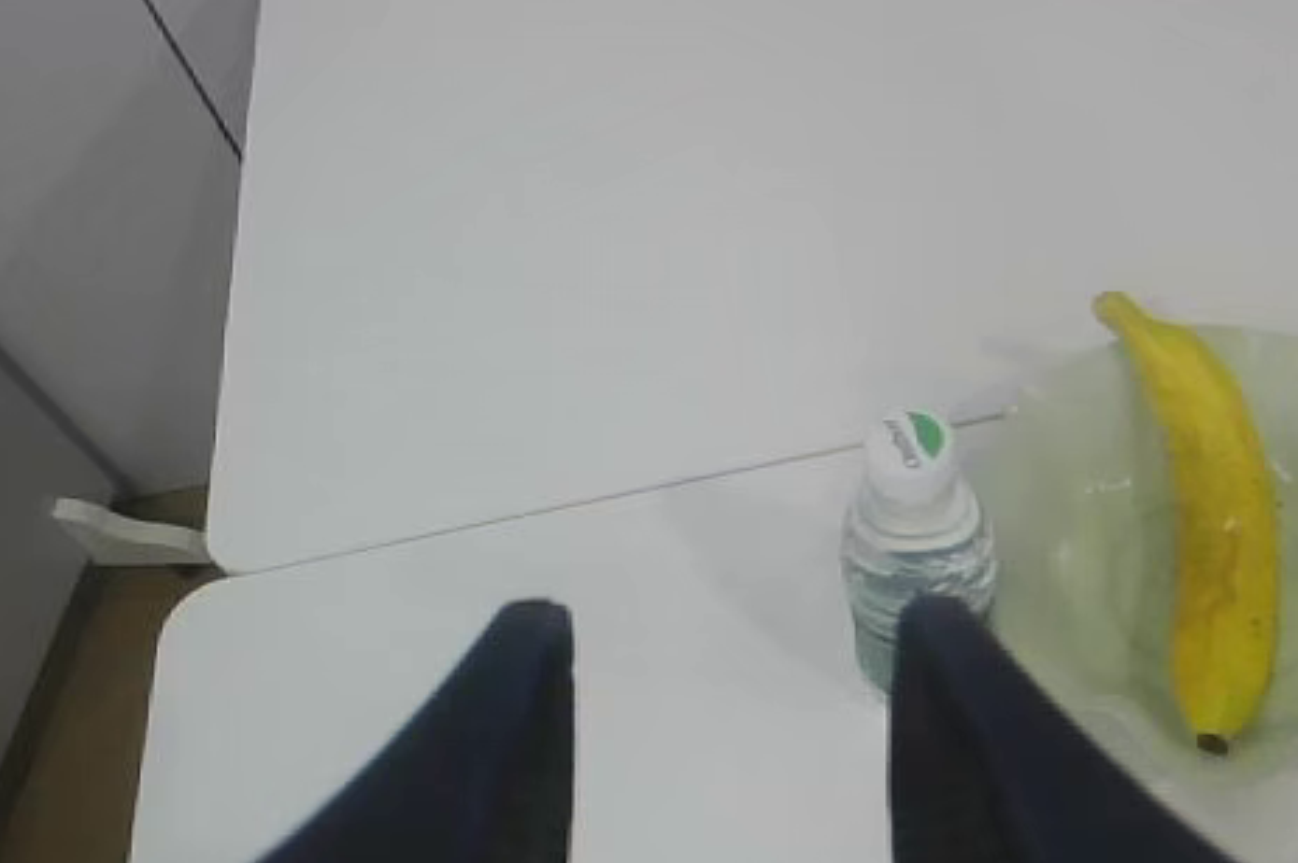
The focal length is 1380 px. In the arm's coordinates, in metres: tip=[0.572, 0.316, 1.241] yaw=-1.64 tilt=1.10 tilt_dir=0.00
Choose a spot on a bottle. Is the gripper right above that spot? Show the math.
Bottle: at (920, 544)
Going straight down, the gripper lands: below the picture
Gap right in the picture: about 0.030 m
Gap up in the picture: about 0.223 m
Picture right, in the arm's axes = (cos(yaw), sin(yaw)) = (cos(-1.64), sin(-1.64)) = (-0.069, -0.998)
Picture up, in the arm's axes = (-sin(yaw), cos(yaw)) = (0.998, -0.069)
Move = gap right * picture right + gap up * picture up = 0.030 * (-0.069, -0.998) + 0.223 * (0.998, -0.069) = (0.220, -0.045) m
New position = tip + move = (0.572, 0.316) + (0.220, -0.045) = (0.792, 0.271) m
Length of the move = sqrt(0.220^2 + (-0.045)^2) = 0.225 m
Lined up (within 0.02 m)? 0.225 >= 0.02, so no
